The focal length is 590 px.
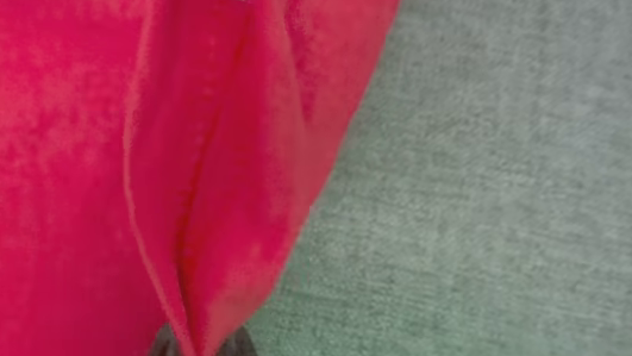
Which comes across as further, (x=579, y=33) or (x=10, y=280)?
(x=579, y=33)

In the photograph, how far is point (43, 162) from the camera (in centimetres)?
9.4

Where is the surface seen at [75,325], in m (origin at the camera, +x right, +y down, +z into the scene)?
(-0.040, 0.025, 0.091)

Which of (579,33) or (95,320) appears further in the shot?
(579,33)

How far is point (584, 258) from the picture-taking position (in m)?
0.114

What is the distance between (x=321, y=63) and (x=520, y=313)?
0.056m

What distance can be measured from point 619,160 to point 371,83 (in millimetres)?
47

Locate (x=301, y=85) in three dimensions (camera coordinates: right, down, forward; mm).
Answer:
(-3, -15, 102)

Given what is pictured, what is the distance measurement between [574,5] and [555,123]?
2.3 centimetres

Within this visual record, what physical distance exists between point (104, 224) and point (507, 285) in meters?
0.072

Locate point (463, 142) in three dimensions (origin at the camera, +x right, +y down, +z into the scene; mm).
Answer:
(26, -6, 114)

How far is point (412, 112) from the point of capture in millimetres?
113

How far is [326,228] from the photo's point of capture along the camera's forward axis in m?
0.106

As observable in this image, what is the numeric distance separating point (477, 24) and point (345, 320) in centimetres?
6.0

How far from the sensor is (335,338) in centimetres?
10.4

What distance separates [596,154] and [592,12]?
27mm

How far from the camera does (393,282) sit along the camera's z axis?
107 mm

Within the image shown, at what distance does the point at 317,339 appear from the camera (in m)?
0.103

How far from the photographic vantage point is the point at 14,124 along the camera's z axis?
9.4cm

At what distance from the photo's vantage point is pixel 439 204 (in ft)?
0.365
